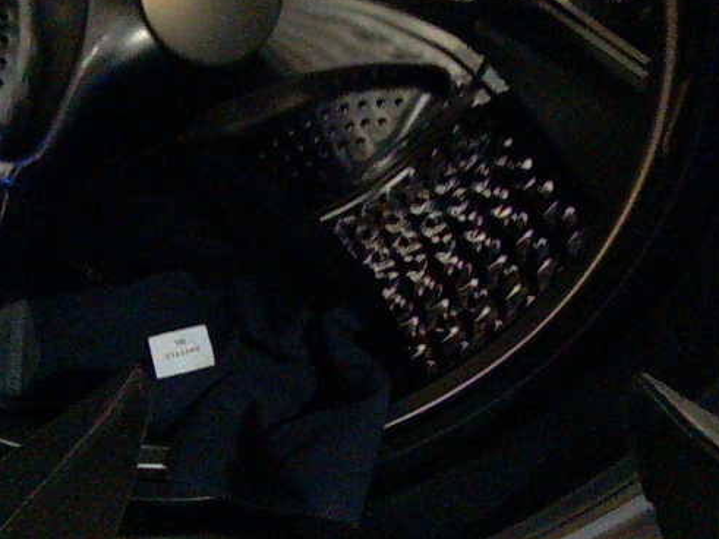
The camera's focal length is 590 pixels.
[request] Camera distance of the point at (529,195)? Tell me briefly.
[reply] Close to 491mm.
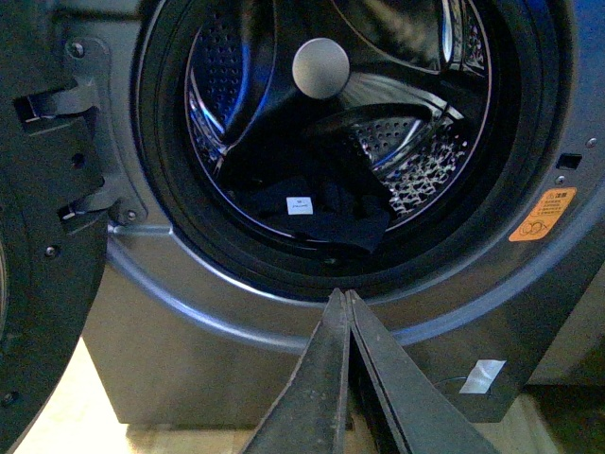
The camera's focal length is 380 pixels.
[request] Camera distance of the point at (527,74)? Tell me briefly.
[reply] Close to 314mm.
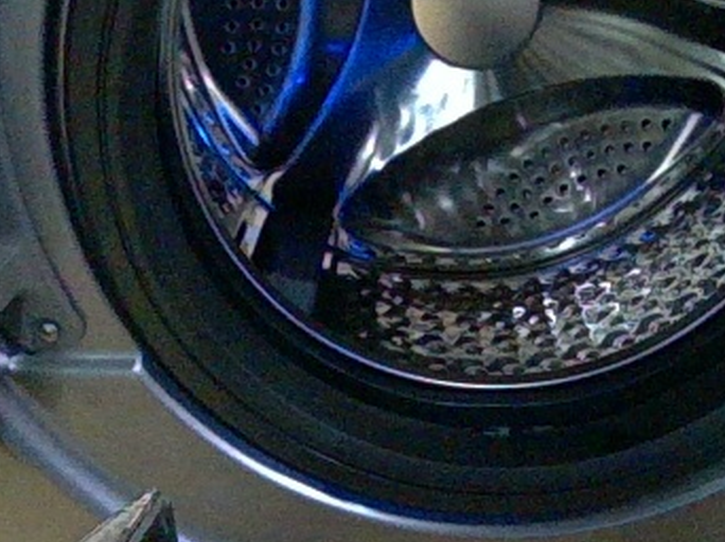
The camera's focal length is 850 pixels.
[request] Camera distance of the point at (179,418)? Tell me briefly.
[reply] Close to 405mm.
